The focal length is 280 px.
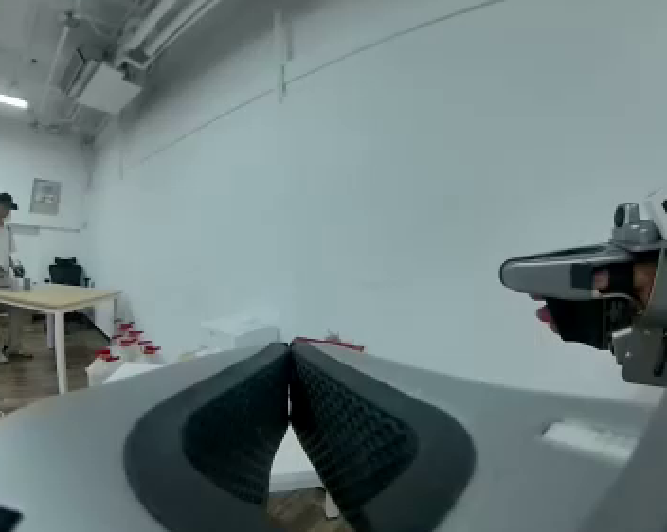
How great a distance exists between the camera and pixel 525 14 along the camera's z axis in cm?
79.0

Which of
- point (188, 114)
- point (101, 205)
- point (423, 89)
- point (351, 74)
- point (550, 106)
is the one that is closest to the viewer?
point (550, 106)

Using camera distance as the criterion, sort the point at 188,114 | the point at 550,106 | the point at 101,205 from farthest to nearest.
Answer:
1. the point at 101,205
2. the point at 188,114
3. the point at 550,106

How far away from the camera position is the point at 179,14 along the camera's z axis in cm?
127.6

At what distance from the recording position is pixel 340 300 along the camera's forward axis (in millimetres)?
1335

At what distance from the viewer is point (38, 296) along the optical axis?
6.023 feet

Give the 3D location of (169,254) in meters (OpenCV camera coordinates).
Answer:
(-1.318, -0.049, 2.119)

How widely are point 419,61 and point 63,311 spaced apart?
2885 mm

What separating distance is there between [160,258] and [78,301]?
2.690 ft

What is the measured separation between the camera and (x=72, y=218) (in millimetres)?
3590

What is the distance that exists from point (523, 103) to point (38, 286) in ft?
13.696

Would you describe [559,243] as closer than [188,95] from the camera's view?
Yes

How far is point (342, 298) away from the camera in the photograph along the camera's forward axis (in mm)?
1328

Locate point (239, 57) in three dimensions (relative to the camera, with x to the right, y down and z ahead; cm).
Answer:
(-65.4, -147.5, 162.7)

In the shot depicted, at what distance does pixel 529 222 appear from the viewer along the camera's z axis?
3.051 feet

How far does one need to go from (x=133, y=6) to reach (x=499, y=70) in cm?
294.9

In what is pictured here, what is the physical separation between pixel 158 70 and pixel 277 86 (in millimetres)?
2146

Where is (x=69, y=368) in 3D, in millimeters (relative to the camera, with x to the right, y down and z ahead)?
(-2528, 1170, 2186)

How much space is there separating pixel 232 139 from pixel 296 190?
0.691 m

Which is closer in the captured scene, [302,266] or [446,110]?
[446,110]

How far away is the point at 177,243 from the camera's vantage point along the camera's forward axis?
2.045 metres

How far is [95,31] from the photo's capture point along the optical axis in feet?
5.027
